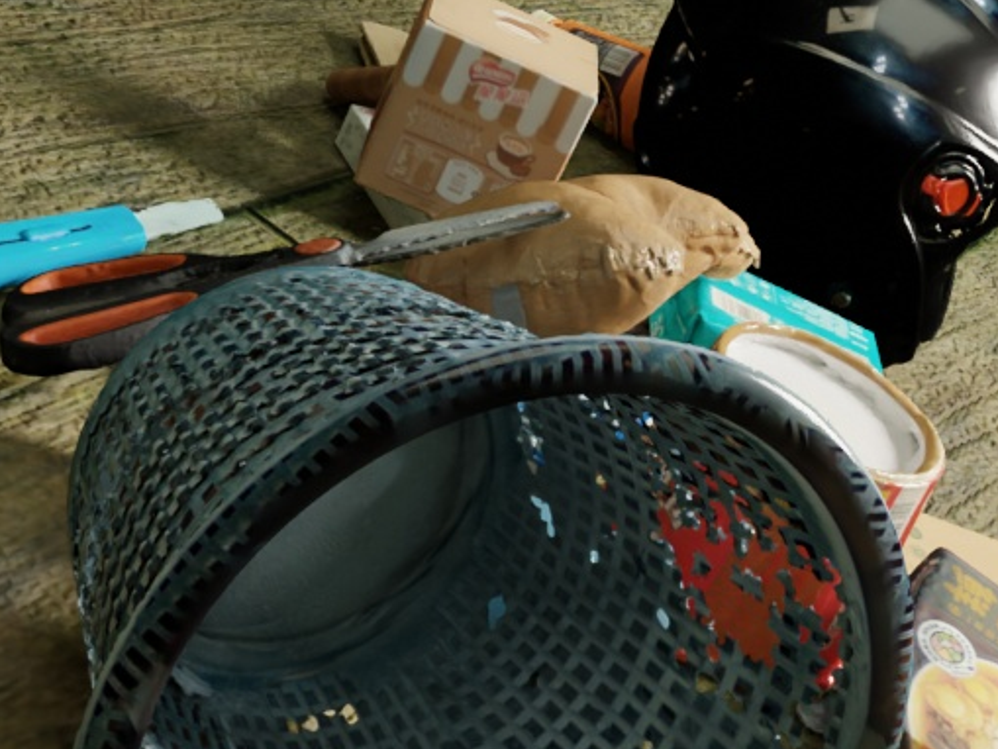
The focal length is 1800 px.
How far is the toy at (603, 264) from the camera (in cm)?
84.1
